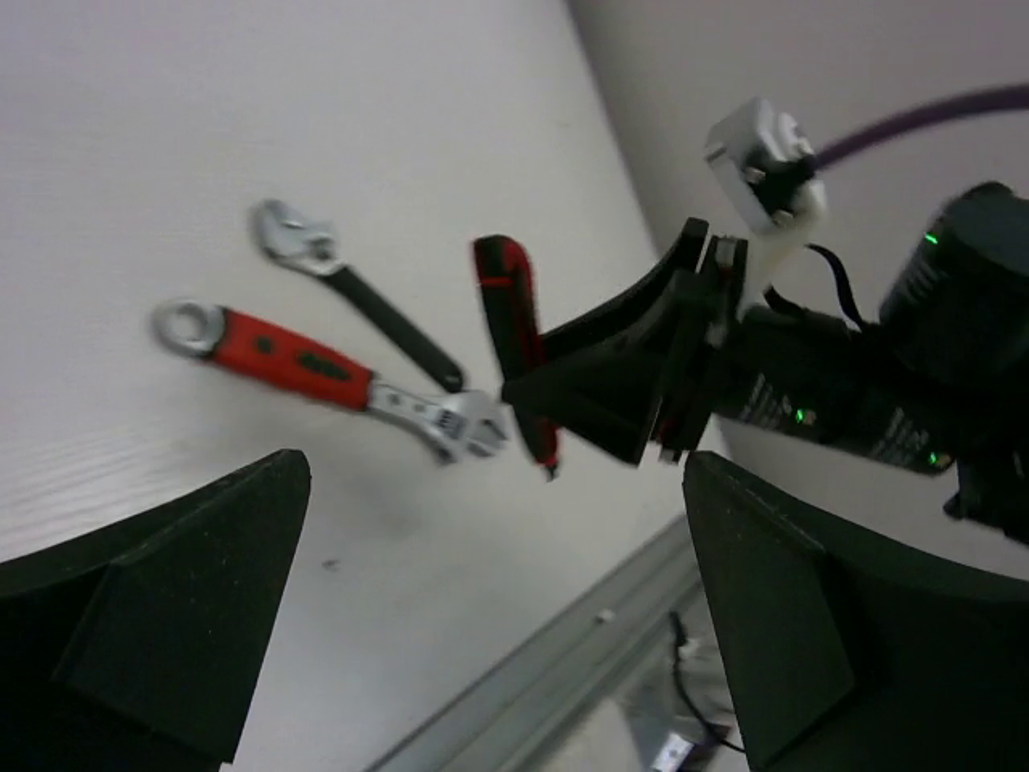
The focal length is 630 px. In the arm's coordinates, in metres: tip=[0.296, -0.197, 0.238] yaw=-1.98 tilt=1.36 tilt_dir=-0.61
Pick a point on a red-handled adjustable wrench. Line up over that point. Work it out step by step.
Red-handled adjustable wrench: pixel (291, 359)
Spot straight below the gripper: (181, 566)
Error right in the picture ≈ 0.035 m
Error up in the picture ≈ 0.124 m
Picture right, in the arm's axes = (cos(yaw), sin(yaw)) = (cos(-1.98), sin(-1.98)) = (-0.398, -0.917)
Picture up, in the arm's axes = (-sin(yaw), cos(yaw)) = (0.917, -0.398)
Move = error right × picture right + error up × picture up = 0.035 × (-0.398, -0.917) + 0.124 × (0.917, -0.398) = (0.100, -0.081) m
New position = tip + move = (0.296, -0.197) + (0.100, -0.081) = (0.396, -0.278) m
Length of the move = √(0.100² + (-0.081)²) = 0.129 m
Lined up before moving (within 0.02 m)? 0.129 ≥ 0.02, so no
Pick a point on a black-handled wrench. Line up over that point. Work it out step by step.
Black-handled wrench: pixel (362, 296)
Spot straight below the gripper: (181, 566)
Error right in the picture ≈ 0.081 m
Error up in the picture ≈ 0.190 m
Picture right, in the arm's axes = (cos(yaw), sin(yaw)) = (cos(-1.98), sin(-1.98)) = (-0.398, -0.917)
Picture up, in the arm's axes = (-sin(yaw), cos(yaw)) = (0.917, -0.398)
Move = error right × picture right + error up × picture up = 0.081 × (-0.398, -0.917) + 0.190 × (0.917, -0.398) = (0.142, -0.150) m
New position = tip + move = (0.296, -0.197) + (0.142, -0.150) = (0.438, -0.347) m
Length of the move = √(0.142² + (-0.150)²) = 0.207 m
Lined up before moving (within 0.02 m)? 0.207 ≥ 0.02, so no
